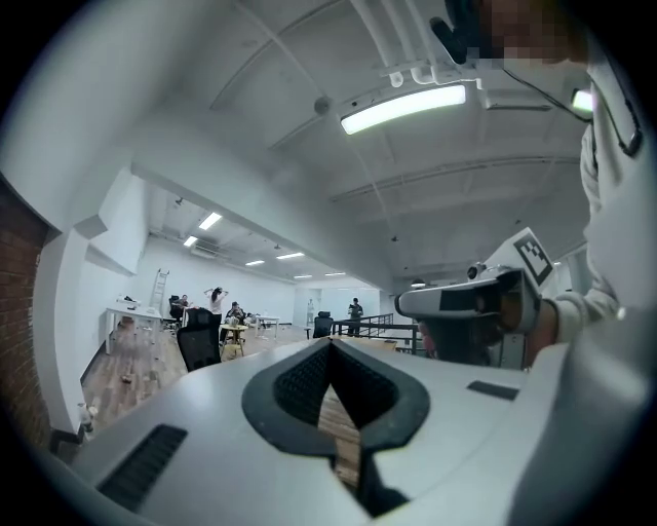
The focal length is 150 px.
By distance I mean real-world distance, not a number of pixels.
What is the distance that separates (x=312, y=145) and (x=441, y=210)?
3250 millimetres

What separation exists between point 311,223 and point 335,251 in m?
0.838

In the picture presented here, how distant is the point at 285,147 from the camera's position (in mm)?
1968

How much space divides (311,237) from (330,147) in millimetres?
1448

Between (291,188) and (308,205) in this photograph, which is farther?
(308,205)

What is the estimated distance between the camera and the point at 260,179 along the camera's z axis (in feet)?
5.686

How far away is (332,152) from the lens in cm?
208.4

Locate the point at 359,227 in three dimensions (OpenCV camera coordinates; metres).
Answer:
(0.910, -1.024, 4.336)

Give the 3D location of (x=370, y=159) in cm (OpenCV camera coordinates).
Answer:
(67.8, -167.3, 219.0)

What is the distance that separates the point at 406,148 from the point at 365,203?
148.7 cm

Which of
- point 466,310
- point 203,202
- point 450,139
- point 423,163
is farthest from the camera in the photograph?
point 423,163

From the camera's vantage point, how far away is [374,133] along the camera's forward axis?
1.754 m

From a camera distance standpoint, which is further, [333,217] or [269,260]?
[269,260]

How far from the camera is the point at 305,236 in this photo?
2.434m

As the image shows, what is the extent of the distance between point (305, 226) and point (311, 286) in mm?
3916

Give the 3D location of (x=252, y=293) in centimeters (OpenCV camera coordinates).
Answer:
(-312.7, 124.3, 594.8)

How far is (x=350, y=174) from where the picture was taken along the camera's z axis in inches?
98.05

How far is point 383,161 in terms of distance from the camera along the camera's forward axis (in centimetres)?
220.8

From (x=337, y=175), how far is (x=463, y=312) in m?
2.898

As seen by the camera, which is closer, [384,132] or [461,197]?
[384,132]

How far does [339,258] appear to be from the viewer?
3.303m

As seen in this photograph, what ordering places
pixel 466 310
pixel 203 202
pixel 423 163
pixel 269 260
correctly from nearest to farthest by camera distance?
pixel 466 310 → pixel 203 202 → pixel 423 163 → pixel 269 260

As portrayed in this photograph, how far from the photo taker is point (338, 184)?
108.21 inches
